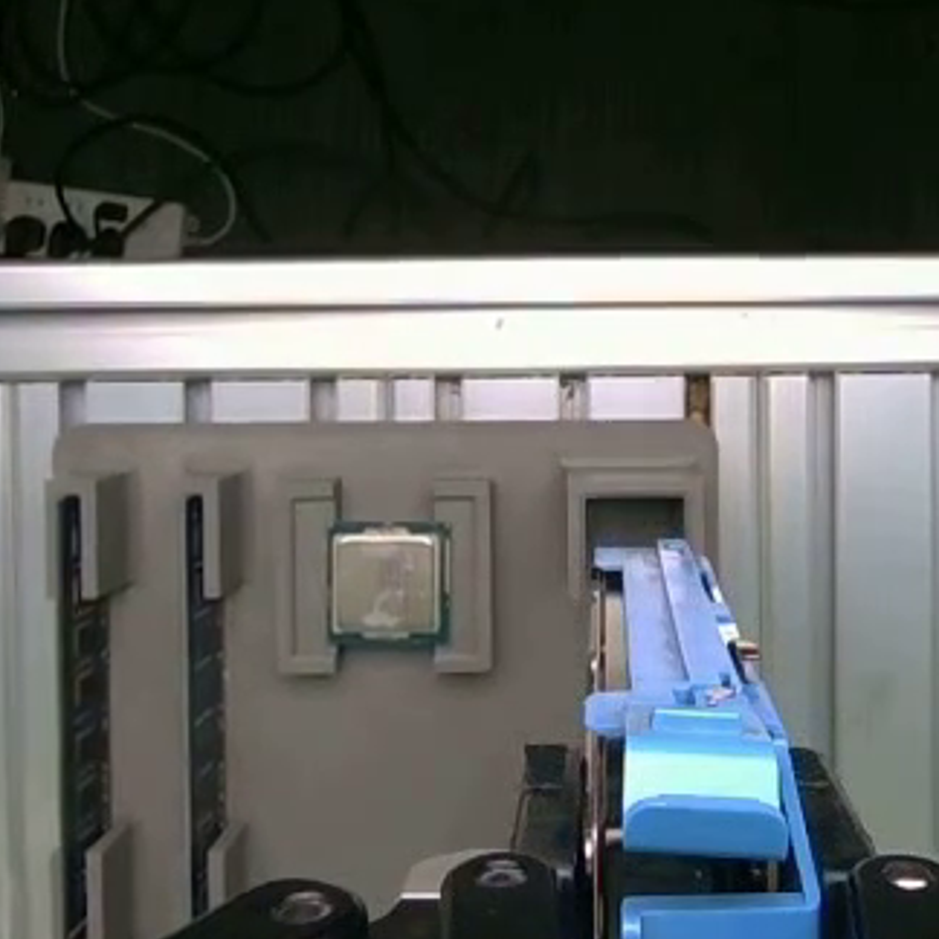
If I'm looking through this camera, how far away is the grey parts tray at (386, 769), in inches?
13.9 in.

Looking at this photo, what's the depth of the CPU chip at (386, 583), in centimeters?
34.1 cm.

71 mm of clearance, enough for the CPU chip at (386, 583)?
Yes.

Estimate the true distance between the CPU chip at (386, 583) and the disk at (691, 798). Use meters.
0.234 m.

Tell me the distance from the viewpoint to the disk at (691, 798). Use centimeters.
12.1 cm.

